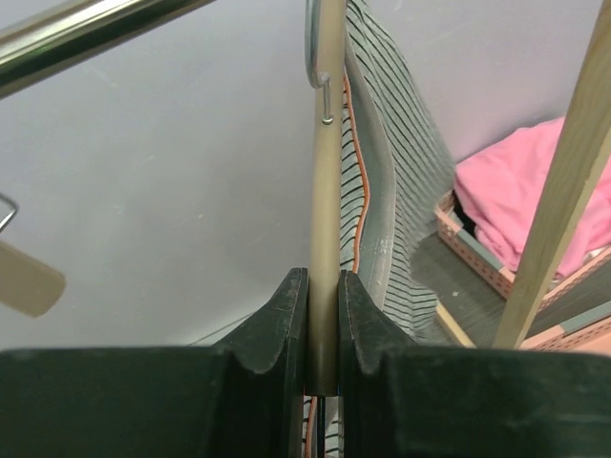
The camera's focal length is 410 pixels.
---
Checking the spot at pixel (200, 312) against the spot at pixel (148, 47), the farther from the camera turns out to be the spot at pixel (200, 312).
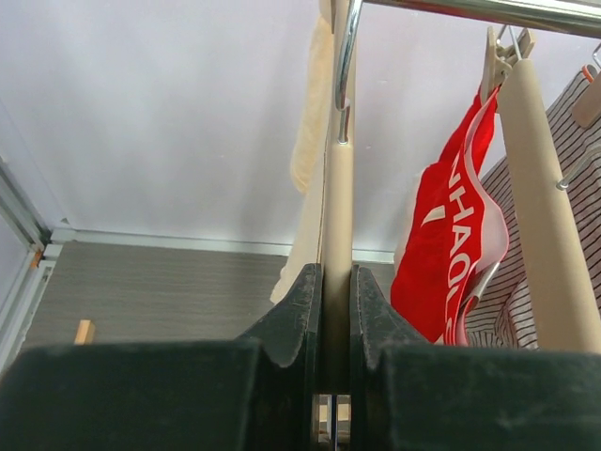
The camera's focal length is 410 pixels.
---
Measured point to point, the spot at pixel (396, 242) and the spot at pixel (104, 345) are 701 millimeters apart.
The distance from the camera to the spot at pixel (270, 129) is 520 millimeters.
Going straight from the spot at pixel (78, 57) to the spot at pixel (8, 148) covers 196 millimeters.
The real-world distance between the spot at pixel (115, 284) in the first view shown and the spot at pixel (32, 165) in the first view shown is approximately 190 millimeters.
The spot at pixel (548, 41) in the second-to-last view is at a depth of 524 millimeters.
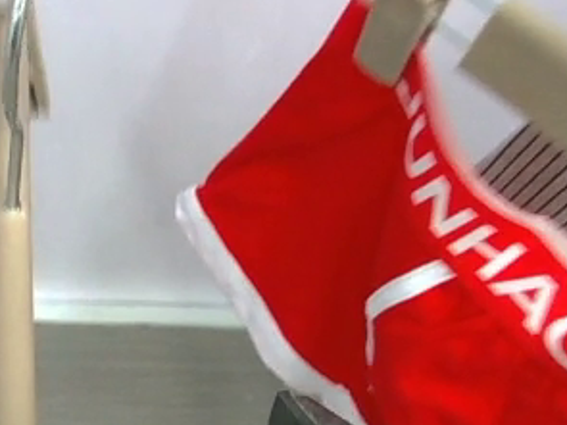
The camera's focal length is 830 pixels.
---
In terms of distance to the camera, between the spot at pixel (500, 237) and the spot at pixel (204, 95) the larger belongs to the spot at pixel (204, 95).
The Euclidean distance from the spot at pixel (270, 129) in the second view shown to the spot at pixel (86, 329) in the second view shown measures 370 millimeters.
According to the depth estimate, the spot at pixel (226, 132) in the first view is 437 millimeters from the camera.
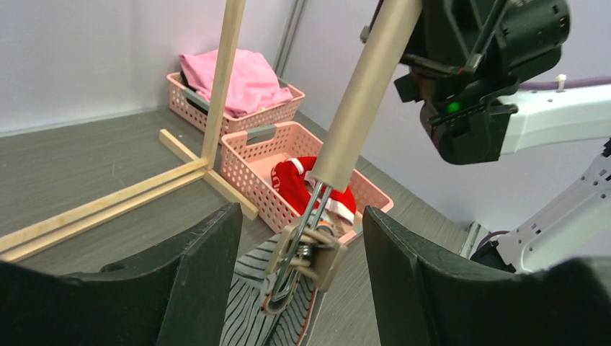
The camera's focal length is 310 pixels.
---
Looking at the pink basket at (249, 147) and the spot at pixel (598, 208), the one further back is the pink basket at (249, 147).
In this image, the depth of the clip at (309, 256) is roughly 130 millimeters.
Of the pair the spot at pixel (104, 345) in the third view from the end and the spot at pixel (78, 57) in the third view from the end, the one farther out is the spot at pixel (78, 57) in the third view from the end.
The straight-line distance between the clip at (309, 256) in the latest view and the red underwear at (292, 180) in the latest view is 406 millimeters.
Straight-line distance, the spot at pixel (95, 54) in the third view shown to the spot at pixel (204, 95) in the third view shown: 86 millimeters.
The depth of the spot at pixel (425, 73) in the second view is 448 millimeters.
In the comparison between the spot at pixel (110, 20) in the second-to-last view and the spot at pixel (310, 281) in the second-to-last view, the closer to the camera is the spot at pixel (310, 281) in the second-to-last view.
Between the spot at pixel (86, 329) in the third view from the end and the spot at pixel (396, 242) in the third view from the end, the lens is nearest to the spot at pixel (86, 329) in the third view from the end.
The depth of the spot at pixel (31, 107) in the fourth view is 548 millimeters.
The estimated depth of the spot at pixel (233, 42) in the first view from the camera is 377 millimeters.
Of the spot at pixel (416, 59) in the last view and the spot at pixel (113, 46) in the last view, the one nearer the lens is the spot at pixel (416, 59) in the last view.
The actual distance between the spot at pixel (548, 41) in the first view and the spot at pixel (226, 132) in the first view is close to 437 millimeters.
